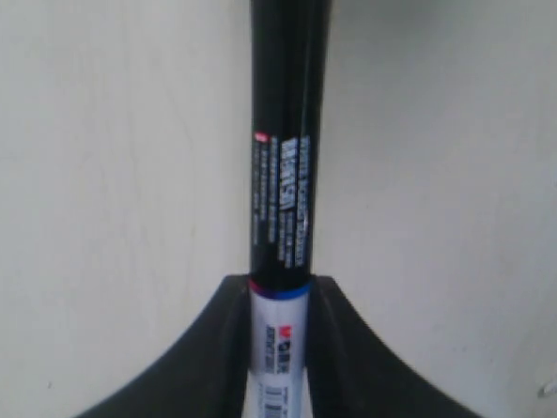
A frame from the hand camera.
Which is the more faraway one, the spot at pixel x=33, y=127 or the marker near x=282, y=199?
the spot at pixel x=33, y=127
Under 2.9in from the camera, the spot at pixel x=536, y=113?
no
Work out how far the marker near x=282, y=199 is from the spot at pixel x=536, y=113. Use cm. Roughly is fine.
10cm
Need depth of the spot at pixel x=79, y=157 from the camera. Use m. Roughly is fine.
0.14m
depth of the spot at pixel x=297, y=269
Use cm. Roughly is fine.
10cm
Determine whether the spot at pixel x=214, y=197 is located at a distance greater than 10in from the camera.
no
